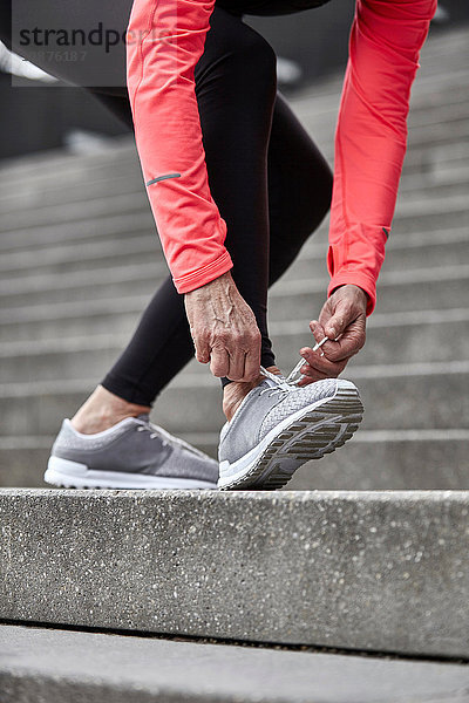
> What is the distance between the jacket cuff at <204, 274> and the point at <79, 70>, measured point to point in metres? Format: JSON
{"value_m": 0.50}
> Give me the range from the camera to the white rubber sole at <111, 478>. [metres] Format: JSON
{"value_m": 2.10}
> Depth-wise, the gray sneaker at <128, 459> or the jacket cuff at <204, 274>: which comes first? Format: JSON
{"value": "jacket cuff"}
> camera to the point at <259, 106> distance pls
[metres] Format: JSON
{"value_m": 1.89}
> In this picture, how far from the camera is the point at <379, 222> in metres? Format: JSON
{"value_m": 1.97}
